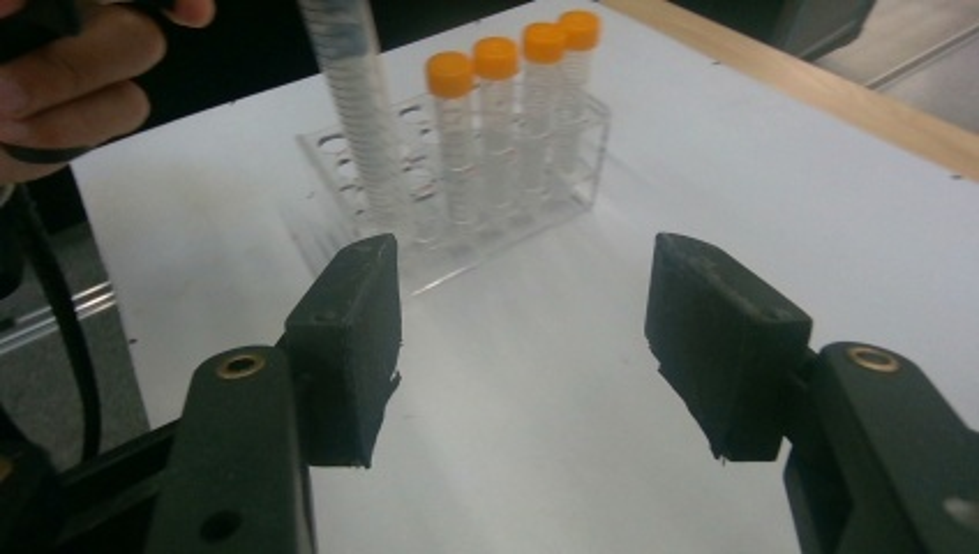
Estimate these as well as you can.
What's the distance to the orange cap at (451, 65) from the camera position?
21 centimeters
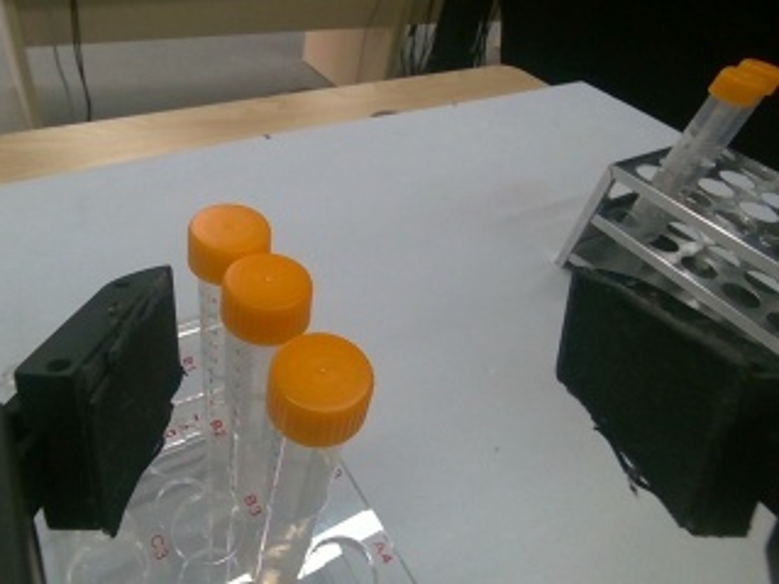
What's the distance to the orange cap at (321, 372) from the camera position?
10 centimeters
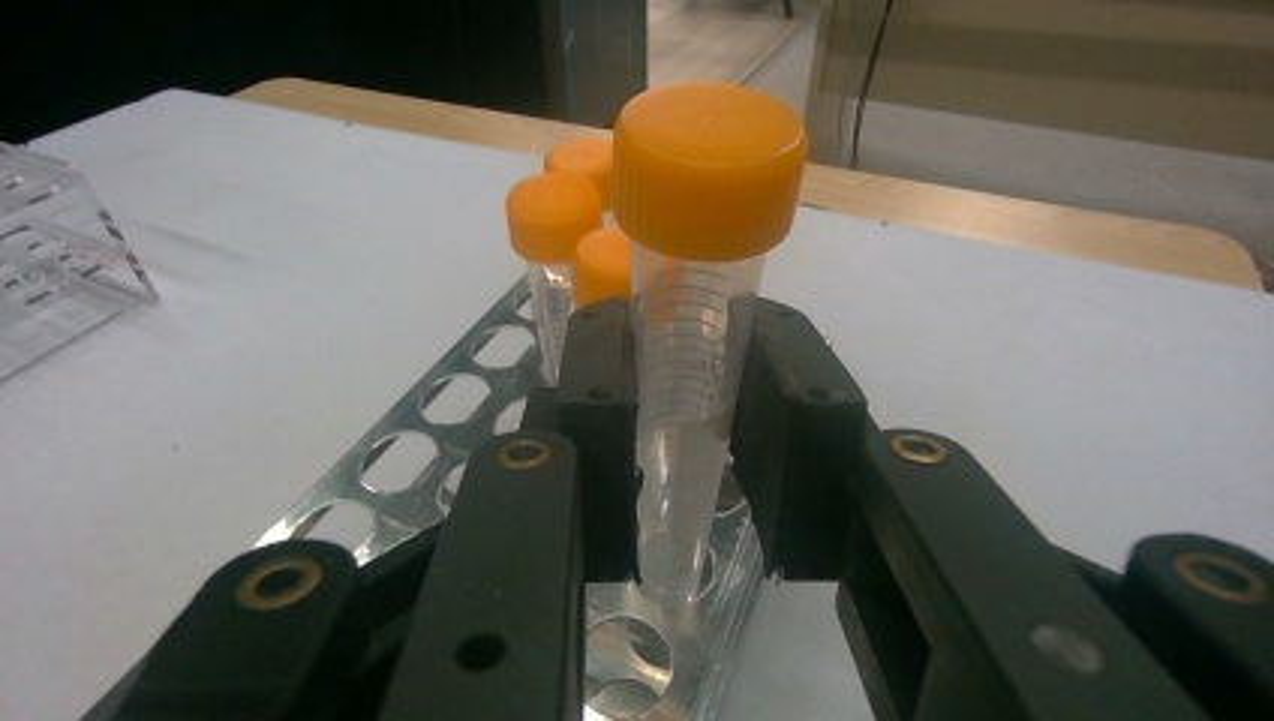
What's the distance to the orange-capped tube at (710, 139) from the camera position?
6 centimeters
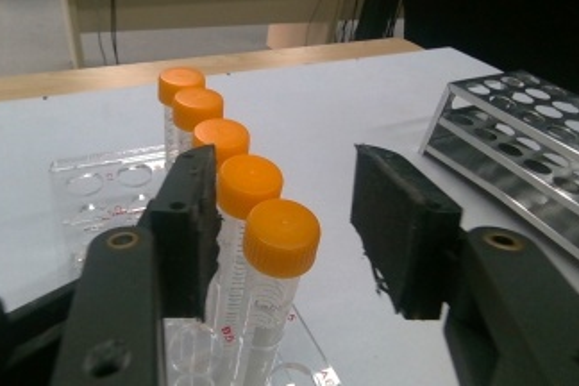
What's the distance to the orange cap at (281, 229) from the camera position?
10 centimeters
